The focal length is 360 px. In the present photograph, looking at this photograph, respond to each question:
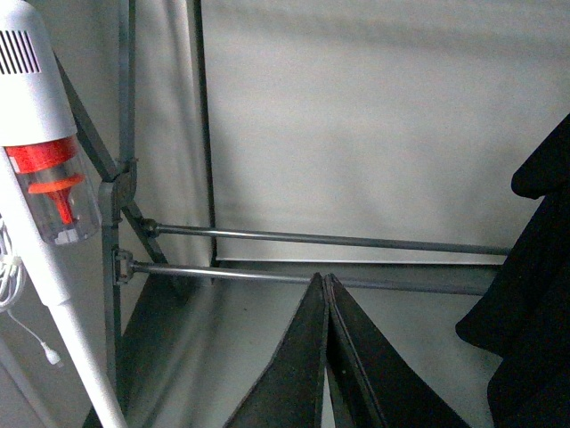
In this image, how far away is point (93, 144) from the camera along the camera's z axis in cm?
70.8

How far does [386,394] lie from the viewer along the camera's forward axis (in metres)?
0.061

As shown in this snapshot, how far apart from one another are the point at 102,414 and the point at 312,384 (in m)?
0.772

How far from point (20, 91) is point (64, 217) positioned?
176mm

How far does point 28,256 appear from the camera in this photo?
0.510m

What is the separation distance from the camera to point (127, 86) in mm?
812

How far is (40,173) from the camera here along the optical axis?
481mm

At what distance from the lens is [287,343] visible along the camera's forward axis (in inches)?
2.81

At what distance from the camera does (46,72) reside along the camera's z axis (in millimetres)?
458

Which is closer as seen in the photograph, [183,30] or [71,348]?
[71,348]

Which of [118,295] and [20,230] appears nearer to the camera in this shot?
[20,230]

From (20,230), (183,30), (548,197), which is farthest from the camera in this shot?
(183,30)

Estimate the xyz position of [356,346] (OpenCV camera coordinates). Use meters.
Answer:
(0.014, 0.025, 0.071)

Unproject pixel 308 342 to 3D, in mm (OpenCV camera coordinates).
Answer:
(5, 25, 72)

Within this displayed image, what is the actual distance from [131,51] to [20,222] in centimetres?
48.5

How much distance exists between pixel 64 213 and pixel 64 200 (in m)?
0.020

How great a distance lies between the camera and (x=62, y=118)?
488mm

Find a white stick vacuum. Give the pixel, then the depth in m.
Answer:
(44,179), 0.486 m
